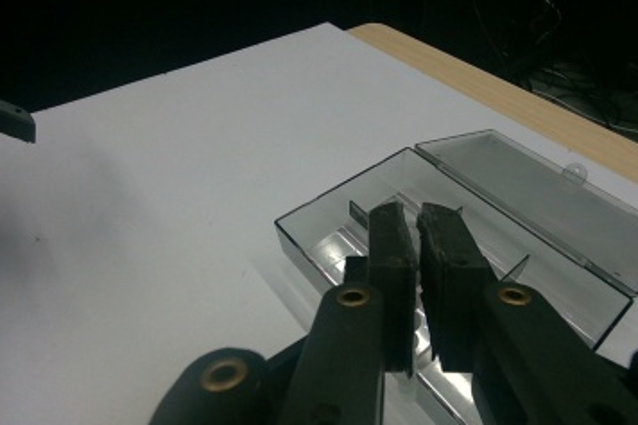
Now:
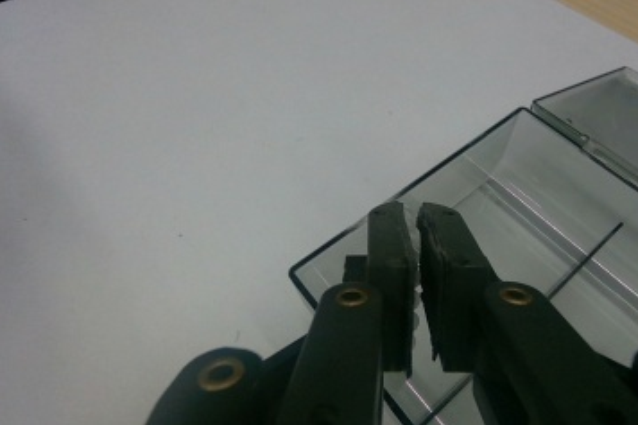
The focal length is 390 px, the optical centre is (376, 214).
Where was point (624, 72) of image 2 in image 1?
[490, 132]
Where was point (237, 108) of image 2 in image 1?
[246, 155]
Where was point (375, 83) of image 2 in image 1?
[334, 140]
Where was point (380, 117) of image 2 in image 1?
[336, 160]
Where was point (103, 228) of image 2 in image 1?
[163, 221]
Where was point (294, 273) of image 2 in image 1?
[278, 222]
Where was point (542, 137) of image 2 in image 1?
[419, 163]
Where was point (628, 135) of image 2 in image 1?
[487, 167]
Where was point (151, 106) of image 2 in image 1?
[192, 155]
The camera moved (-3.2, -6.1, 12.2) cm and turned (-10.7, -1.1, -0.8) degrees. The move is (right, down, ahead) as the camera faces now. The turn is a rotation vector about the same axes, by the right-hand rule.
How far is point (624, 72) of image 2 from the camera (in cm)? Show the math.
In image 1: (490, 132)
Lens distortion: small
Corrected for the turn = (490, 132) rotated by (10.7, 1.1, 0.8) degrees = (507, 53)
Parallax in x = 507 - 624 = -117 px
Pixels from centre = 507 - 376 = 131 px
Depth = (focal length * move right - pixels from centre * move ahead) / parallax = (390 * (-3.2) - 131 * 12.2) / (-117) = (-1248 - 1598.2) / (-117) = -2846.2 / (-117) = 24.3 cm
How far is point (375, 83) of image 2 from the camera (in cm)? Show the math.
In image 1: (334, 140)
Lens distortion: small
Corrected for the turn = (334, 140) rotated by (10.7, 1.1, 0.8) degrees = (341, 60)
Parallax in x = 341 - 375 = -34 px
Pixels from centre = 341 - 376 = -35 px
Depth = (focal length * move right - pixels from centre * move ahead) / parallax = (390 * (-3.2) - (-35) * 12.2) / (-34) = (-1248 - (-427)) / (-34) = -821 / (-34) = 24.1 cm
